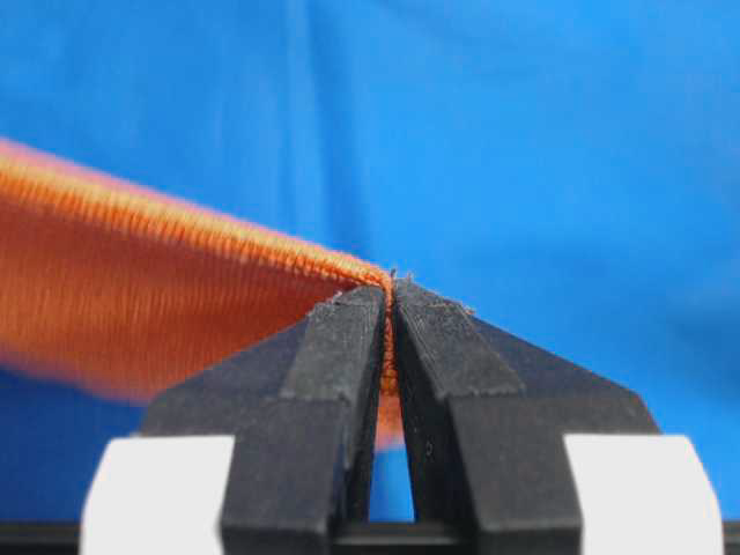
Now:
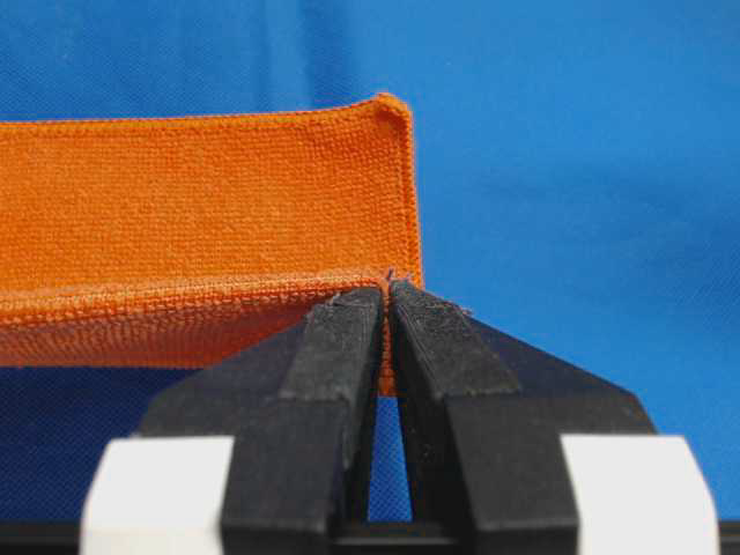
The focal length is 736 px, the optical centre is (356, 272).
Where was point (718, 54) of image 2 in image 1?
[659, 150]
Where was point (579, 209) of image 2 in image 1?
[542, 273]
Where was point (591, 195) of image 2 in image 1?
[552, 262]
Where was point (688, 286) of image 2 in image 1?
[623, 336]
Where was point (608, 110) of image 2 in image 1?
[569, 193]
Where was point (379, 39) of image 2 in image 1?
[391, 131]
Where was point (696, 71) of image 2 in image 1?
[641, 163]
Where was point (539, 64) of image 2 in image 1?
[516, 154]
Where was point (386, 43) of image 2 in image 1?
[397, 134]
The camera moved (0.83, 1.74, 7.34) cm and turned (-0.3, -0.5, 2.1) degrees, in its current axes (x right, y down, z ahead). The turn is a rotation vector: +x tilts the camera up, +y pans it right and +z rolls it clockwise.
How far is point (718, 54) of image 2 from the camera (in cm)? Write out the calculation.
Same point in image 1: (659, 150)
Lens distortion: small
Corrected for the turn = (659, 150) rotated by (0.3, 0.5, -2.1) degrees = (662, 134)
Disparity in y = 134 - 54 = 80 px
Pixels from centre = 134 - 272 = -138 px
Depth = (focal length * move down - pixels from centre * move ahead) / disparity = (736 * 1.74 - (-138) * 7.34) / 80 = (1280.64 - (-1012.92)) / 80 = 2293.56 / 80 = 28.7 cm
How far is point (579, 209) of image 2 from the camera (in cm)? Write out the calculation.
Same point in image 1: (542, 273)
Lens distortion: small
Corrected for the turn = (542, 273) rotated by (0.3, 0.5, -2.1) degrees = (549, 262)
Disparity in y = 262 - 209 = 53 px
Pixels from centre = 262 - 272 = -10 px
Depth = (focal length * move down - pixels from centre * move ahead) / disparity = (736 * 1.74 - (-10) * 7.34) / 53 = (1280.64 - (-73.4)) / 53 = 1354.04 / 53 = 25.5 cm
